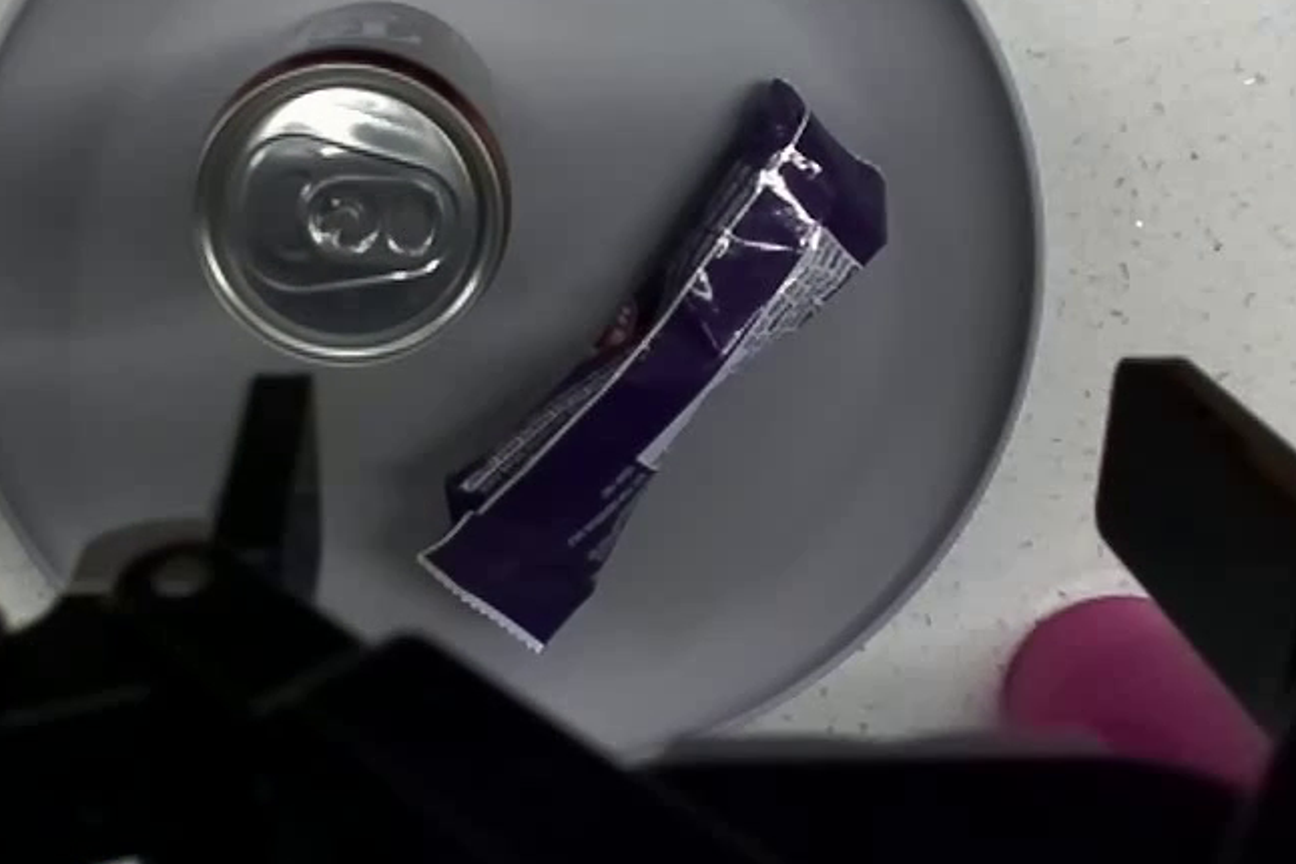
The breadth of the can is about 2 in.
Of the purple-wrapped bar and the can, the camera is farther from the purple-wrapped bar.
